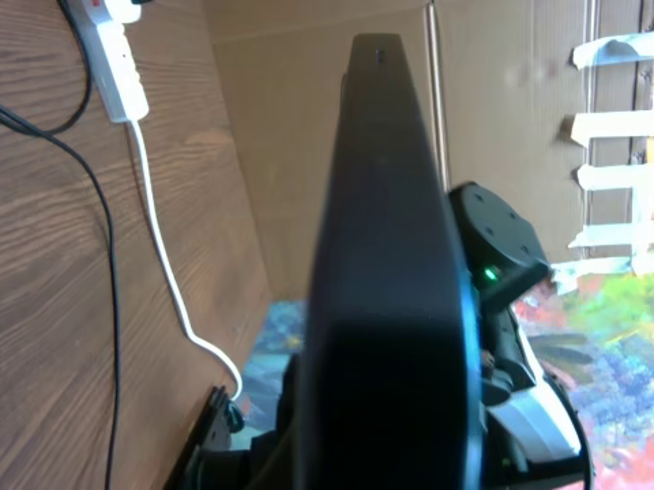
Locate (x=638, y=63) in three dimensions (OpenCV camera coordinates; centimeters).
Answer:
(62.2, -36.3, 85.0)

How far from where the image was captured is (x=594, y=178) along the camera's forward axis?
36.81 inches

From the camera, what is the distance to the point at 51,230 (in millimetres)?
412

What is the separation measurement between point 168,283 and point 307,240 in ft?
1.52

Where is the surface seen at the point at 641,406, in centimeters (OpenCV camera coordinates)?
(82.0, 42.1, 111.0)

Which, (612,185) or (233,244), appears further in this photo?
(612,185)

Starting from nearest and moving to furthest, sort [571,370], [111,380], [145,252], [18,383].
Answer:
[18,383] < [111,380] < [145,252] < [571,370]

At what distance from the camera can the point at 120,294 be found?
1.646ft

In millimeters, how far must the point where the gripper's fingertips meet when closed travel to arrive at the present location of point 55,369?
393

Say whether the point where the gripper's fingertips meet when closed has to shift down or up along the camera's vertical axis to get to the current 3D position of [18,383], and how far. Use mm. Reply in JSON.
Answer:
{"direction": "down", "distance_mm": 76}

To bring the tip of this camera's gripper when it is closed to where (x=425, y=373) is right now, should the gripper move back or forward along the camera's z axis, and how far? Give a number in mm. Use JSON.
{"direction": "back", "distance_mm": 50}

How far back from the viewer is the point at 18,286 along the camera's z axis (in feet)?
1.22

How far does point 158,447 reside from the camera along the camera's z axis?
535mm

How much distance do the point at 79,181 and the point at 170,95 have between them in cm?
27.9

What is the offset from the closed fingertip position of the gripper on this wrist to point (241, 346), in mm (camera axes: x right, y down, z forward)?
(-163, 158, 748)

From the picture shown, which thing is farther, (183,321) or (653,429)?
(653,429)

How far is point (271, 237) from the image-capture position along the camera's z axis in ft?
3.41

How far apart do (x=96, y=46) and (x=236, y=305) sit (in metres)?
0.49

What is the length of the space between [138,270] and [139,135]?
6.64 inches

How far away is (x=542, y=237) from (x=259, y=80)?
2.334ft

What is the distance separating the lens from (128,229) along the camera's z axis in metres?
0.53

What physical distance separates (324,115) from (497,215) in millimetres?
730

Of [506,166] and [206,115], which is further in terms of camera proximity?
[506,166]

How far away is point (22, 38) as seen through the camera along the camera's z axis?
40.7 cm

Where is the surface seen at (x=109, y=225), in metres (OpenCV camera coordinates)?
(-0.240, -0.022, 0.498)

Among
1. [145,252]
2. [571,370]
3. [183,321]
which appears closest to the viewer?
[145,252]

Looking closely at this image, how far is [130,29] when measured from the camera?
0.59 meters
